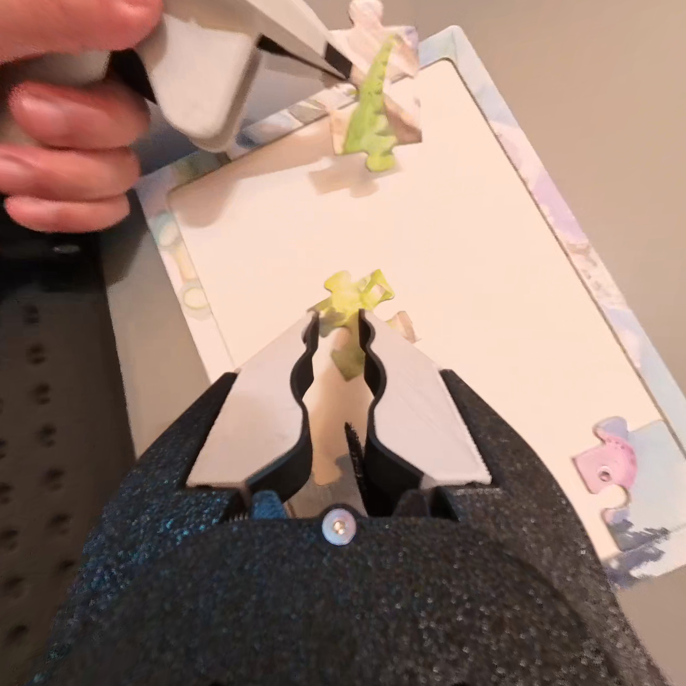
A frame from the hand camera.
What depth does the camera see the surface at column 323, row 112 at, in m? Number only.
0.172
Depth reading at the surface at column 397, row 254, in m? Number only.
0.160
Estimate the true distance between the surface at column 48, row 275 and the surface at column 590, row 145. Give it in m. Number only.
0.304
